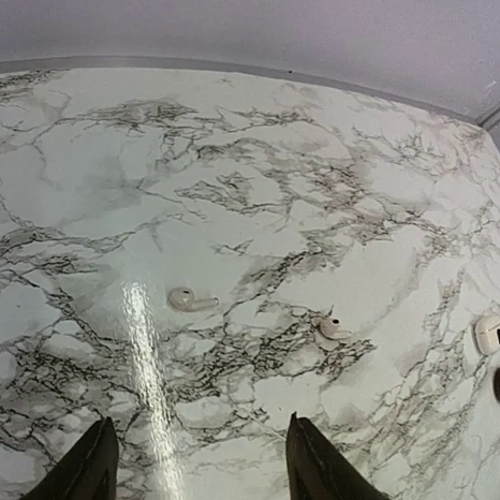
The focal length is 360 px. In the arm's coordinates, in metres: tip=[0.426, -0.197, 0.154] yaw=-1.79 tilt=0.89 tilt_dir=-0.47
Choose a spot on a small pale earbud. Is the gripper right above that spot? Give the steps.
Small pale earbud: pixel (181, 298)
Spot straight below the gripper: (140, 418)
Gap right in the picture ≈ 0.029 m
Gap up in the picture ≈ 0.085 m
Picture right, in the arm's axes = (cos(yaw), sin(yaw)) = (cos(-1.79), sin(-1.79)) = (-0.217, -0.976)
Picture up, in the arm's axes = (-sin(yaw), cos(yaw)) = (0.976, -0.217)
Move = gap right × picture right + gap up × picture up = 0.029 × (-0.217, -0.976) + 0.085 × (0.976, -0.217) = (0.077, -0.047) m
New position = tip + move = (0.426, -0.197) + (0.077, -0.047) = (0.503, -0.244) m
Distance to move = √(0.077² + (-0.047)²) = 0.090 m
Lined up (within 0.02 m)? 0.090 ≥ 0.02, so no
